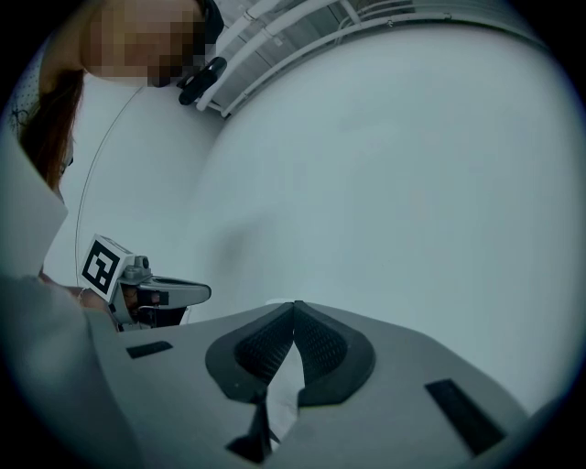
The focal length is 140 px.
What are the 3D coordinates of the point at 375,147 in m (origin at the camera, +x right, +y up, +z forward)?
(0.136, 0.141, 0.185)

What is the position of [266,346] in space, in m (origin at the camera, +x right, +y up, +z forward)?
(-0.016, -0.068, 0.069)

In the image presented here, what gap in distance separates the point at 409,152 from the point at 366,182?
8.5 cm

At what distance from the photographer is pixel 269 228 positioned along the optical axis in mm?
280

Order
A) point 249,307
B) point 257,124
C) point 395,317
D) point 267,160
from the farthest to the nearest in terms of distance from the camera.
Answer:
point 257,124
point 267,160
point 249,307
point 395,317

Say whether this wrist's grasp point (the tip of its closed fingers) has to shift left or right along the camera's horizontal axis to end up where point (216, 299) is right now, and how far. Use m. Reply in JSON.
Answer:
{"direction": "left", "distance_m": 0.207}

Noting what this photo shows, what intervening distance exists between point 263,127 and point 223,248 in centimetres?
47.6

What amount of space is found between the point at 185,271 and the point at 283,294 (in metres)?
0.60

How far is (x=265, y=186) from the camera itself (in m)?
0.33

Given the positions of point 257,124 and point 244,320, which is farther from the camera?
point 257,124

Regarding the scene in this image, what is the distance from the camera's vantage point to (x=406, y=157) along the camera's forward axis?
0.15 metres

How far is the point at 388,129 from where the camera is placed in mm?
176

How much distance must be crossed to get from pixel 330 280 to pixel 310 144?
0.922ft

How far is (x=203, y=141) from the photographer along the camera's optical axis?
979 mm

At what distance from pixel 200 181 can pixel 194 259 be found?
62.3cm

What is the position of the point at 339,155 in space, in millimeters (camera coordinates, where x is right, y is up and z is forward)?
(84, 143, 224)

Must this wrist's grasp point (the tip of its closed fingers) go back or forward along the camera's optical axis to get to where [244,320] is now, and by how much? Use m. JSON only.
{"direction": "back", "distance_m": 0.034}

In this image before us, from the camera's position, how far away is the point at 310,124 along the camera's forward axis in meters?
0.30

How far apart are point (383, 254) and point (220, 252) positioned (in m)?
0.40

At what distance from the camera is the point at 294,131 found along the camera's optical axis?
0.33m

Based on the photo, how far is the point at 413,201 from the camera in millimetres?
141

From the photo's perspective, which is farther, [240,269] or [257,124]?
[257,124]

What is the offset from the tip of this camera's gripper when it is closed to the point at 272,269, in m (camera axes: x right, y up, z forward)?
(-0.030, -0.013, 0.141)

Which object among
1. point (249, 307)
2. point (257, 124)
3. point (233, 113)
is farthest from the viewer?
point (233, 113)

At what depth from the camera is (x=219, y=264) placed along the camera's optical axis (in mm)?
369

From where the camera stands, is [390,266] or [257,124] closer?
[390,266]

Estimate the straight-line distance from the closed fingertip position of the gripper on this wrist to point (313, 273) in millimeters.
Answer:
102
